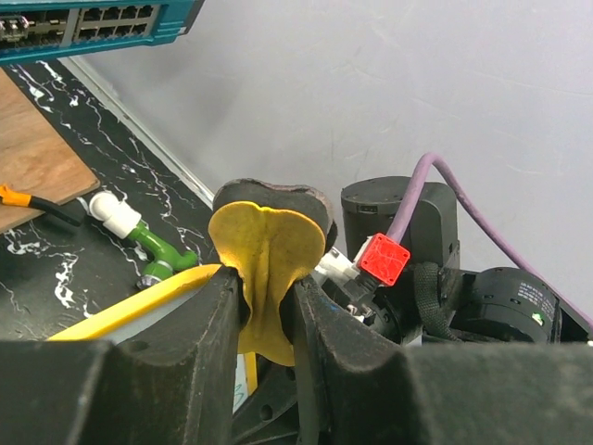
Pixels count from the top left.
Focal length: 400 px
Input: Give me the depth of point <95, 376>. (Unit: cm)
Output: Close to 3.5 cm.
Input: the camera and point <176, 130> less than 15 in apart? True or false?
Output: False
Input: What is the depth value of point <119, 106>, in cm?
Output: I'd estimate 61.9 cm.
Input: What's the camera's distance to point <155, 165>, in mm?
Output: Estimated at 589 mm.
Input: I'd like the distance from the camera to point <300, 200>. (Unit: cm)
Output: Somewhere near 11.7 cm.
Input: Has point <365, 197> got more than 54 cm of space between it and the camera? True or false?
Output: False
